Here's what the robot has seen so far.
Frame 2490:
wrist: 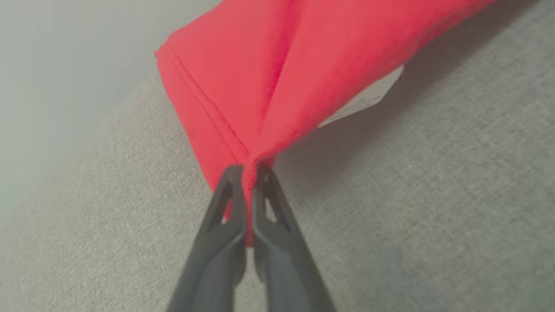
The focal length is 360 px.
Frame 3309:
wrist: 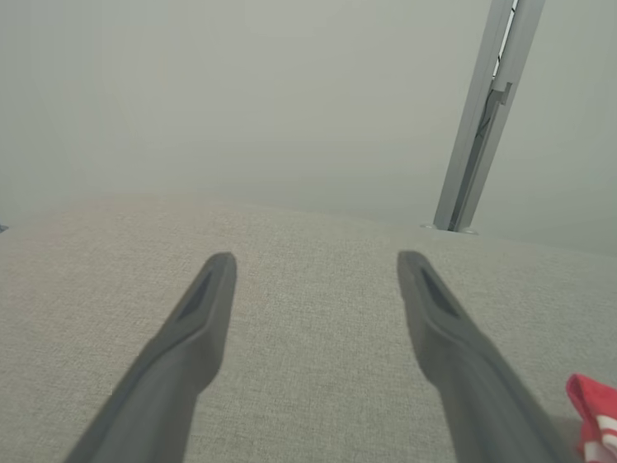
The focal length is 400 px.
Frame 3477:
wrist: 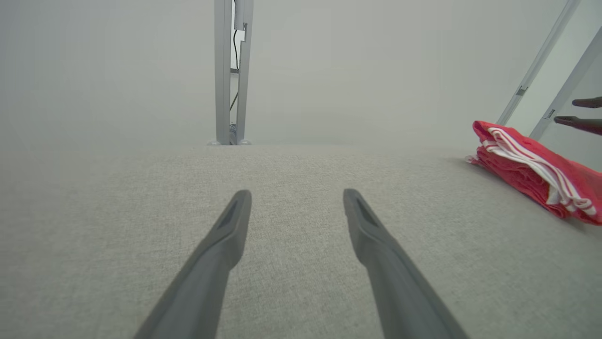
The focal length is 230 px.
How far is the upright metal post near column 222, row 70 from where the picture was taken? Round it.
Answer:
The camera is 48 cm from the upright metal post near column 222, row 70.
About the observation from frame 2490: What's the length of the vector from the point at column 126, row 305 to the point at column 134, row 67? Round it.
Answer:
Somewhere around 43 cm.
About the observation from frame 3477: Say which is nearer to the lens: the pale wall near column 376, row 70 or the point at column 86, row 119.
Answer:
The closer one is the point at column 86, row 119.
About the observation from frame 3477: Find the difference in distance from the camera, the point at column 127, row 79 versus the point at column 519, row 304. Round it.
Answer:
The point at column 127, row 79 is 26 cm farther back.
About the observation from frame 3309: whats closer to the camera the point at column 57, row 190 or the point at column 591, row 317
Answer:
The point at column 591, row 317 is closer to the camera.
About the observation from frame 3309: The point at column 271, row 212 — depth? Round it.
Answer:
Its depth is about 45 cm.
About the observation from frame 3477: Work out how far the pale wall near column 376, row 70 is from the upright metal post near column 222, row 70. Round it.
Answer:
Roughly 39 cm in a straight line.
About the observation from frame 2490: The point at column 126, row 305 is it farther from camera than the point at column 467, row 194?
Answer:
yes
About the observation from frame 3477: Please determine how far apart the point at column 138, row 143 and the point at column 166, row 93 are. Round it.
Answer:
It comes to 13 cm.
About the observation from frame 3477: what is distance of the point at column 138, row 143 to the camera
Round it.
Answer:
Estimated at 49 cm.
